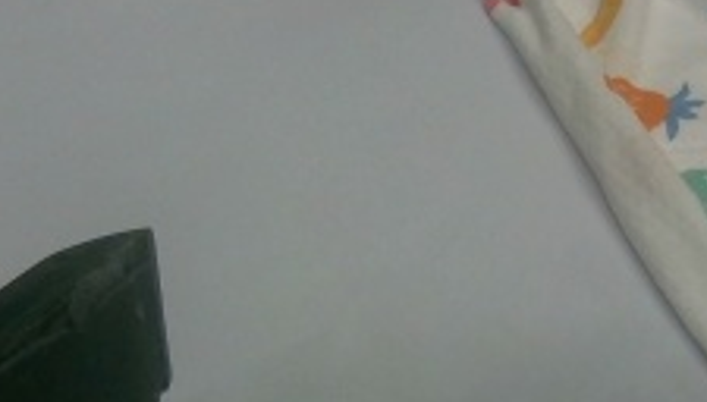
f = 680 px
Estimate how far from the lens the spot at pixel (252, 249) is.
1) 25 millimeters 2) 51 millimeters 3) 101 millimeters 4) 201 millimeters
4) 201 millimeters
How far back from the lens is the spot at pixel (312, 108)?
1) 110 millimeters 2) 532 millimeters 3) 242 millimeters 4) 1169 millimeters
3) 242 millimeters
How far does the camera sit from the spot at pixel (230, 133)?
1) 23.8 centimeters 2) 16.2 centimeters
1) 23.8 centimeters
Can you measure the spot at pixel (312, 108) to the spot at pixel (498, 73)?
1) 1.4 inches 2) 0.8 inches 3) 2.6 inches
3) 2.6 inches
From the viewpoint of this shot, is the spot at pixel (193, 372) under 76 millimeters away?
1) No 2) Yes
1) No
